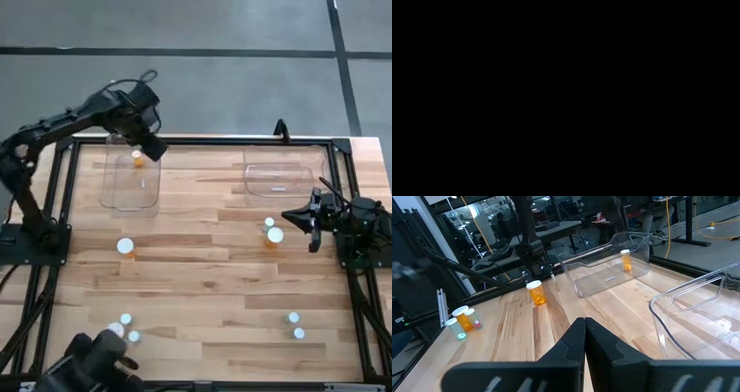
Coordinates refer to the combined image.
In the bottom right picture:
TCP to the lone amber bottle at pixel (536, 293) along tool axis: 15 inches
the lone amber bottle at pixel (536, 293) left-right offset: left: 4 inches
